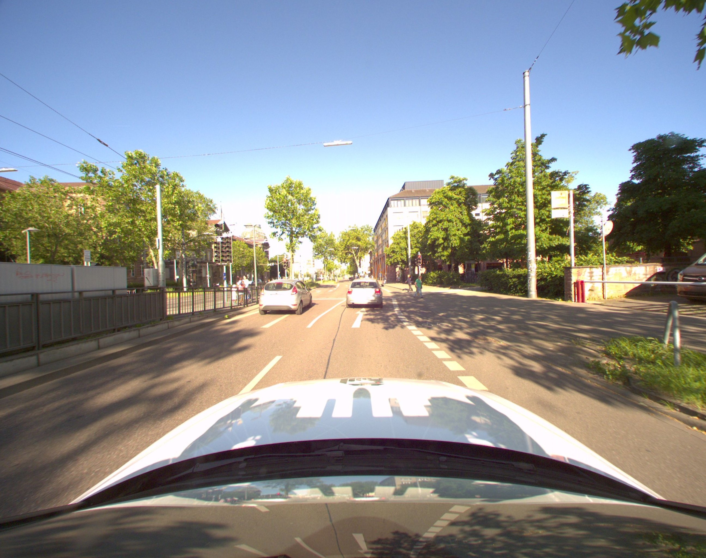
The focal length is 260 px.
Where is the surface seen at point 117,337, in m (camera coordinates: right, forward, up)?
(-5.15, 5.66, -1.27)

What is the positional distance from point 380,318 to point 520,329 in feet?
14.6

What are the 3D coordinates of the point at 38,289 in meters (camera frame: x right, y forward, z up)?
(-5.42, 4.48, -0.20)

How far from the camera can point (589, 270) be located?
460 inches

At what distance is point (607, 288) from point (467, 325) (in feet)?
27.7

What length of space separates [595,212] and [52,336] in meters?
55.4

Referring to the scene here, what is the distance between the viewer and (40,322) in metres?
4.40

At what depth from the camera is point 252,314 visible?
1073cm

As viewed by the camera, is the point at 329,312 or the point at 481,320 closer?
the point at 481,320

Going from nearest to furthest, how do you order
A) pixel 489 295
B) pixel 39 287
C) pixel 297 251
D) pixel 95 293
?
pixel 39 287 < pixel 95 293 < pixel 489 295 < pixel 297 251

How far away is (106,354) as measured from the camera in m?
4.99

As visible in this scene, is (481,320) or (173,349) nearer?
(173,349)

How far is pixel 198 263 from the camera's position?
222ft

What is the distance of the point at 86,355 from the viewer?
4.86 m

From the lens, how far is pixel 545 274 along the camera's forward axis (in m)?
13.9

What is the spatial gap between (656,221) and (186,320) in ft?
105

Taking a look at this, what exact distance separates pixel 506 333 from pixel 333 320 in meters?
5.40

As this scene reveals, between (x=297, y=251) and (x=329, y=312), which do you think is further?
(x=297, y=251)

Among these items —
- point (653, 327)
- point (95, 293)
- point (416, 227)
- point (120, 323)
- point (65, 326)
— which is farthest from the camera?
point (416, 227)

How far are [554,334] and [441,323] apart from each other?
2.94 meters

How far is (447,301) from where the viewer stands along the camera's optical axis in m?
14.7

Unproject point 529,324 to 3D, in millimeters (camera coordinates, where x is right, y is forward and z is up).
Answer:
(4920, 7559, -1332)

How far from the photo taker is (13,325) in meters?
4.04
